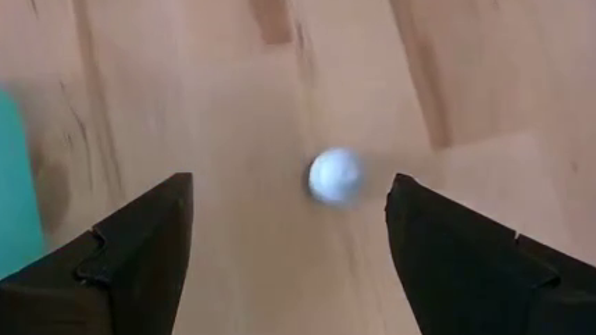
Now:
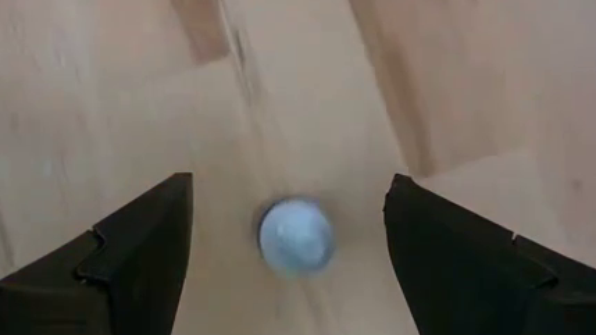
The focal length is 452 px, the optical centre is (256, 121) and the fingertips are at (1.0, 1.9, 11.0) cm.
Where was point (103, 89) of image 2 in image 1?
[194, 62]
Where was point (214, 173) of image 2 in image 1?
[274, 132]
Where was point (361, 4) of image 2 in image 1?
[401, 5]
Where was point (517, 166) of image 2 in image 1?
[524, 145]
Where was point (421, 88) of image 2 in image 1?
[447, 76]
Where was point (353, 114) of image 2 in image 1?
[388, 93]
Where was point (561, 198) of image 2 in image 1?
[562, 177]
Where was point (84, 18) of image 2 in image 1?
[182, 9]
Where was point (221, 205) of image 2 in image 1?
[278, 157]
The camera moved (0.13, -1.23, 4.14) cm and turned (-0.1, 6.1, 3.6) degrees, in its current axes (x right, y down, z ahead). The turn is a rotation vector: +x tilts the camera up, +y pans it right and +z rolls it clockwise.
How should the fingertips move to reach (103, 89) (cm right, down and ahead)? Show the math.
Same point in image 1: (194, 62)
Lens distortion: small
Without the rotation = (194, 62) rotated by (0.1, -6.1, -3.6) degrees = (140, 66)
Disparity in x = 140 - 103 = 37 px
Pixels from centre = 140 - 256 = -116 px
Depth = (focal length · move right - pixels from centre · move ahead) / disparity = (452 · 0.13 - (-116) · 4.14) / 37 = (58.76 - (-480.24)) / 37 = 539 / 37 = 14.6 cm
Right of the camera = (x - centre x) · depth / focal length = (103 - 256) · 14.6 / 452 = -4.9 cm
Down from the camera = (y - centre y) · depth / focal length = (89 - 121) · 14.6 / 452 = -1.0 cm
Offset = (right, down, depth) - fingertips = (-4.9, -1.0, 14.6) - (1.0, 1.9, 11.0) = (-5.9, -2.9, 3.6) cm
Would closing now pinch that exact spot? no
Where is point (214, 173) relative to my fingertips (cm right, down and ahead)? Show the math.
Same point in image 1: (274, 132)
Lens distortion: small
Without the rotation = (274, 132) rotated by (0.1, -6.1, -3.6) degrees = (226, 132)
Disparity in y = 132 - 173 = -41 px
Pixels from centre = 132 - 121 = 11 px
Depth = (focal length · move down - pixels from centre · move ahead) / disparity = (452 · (-1.23) - 11 · 4.14) / (-41) = (-555.96 - 45.54) / (-41) = -601.5 / (-41) = 14.7 cm
Right of the camera = (x - centre x) · depth / focal length = (214 - 256) · 14.7 / 452 = -1.4 cm
Down from the camera = (y - centre y) · depth / focal length = (173 - 121) · 14.7 / 452 = 1.7 cm
Offset = (right, down, depth) - fingertips = (-1.4, 1.7, 14.7) - (1.0, 1.9, 11.0) = (-2.4, -0.2, 3.7) cm
Would closing now pinch that exact spot? no
